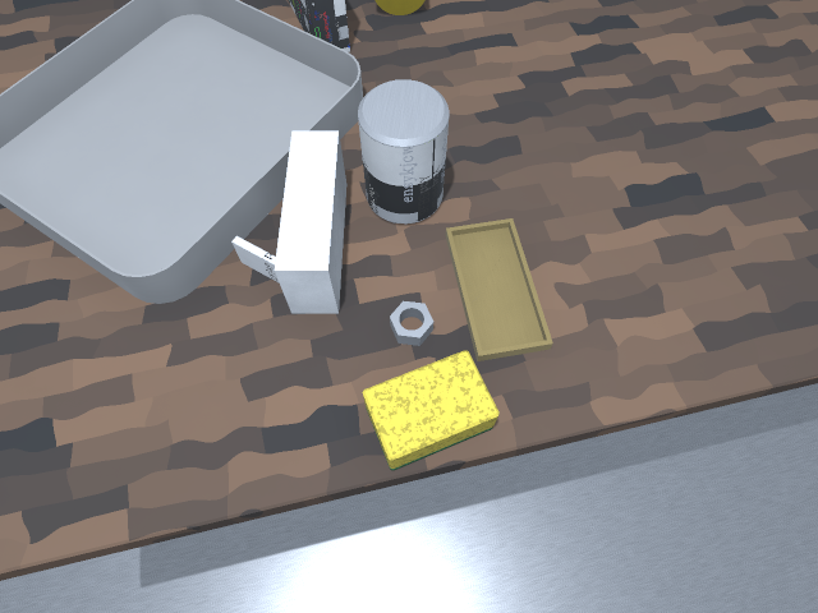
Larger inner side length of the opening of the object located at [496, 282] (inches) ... 5
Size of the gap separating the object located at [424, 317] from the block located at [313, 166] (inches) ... 2
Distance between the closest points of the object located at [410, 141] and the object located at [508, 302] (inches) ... 1
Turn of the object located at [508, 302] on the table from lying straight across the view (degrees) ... 80
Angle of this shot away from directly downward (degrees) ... 28
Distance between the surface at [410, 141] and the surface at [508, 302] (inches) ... 6
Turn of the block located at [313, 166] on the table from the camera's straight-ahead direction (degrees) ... 0
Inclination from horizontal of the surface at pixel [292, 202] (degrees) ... 0
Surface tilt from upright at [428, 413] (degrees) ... 90
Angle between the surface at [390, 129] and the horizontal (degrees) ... 1
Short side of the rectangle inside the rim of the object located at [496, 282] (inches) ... 2
